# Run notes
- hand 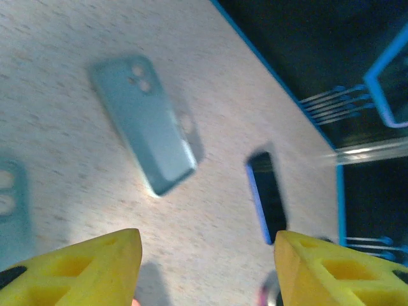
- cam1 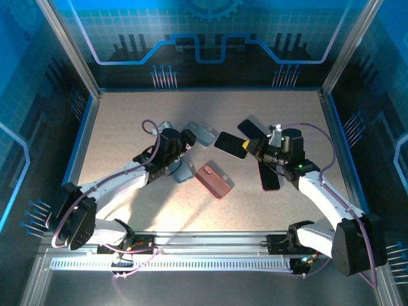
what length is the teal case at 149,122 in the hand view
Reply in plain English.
I'd say 6.1 inches.

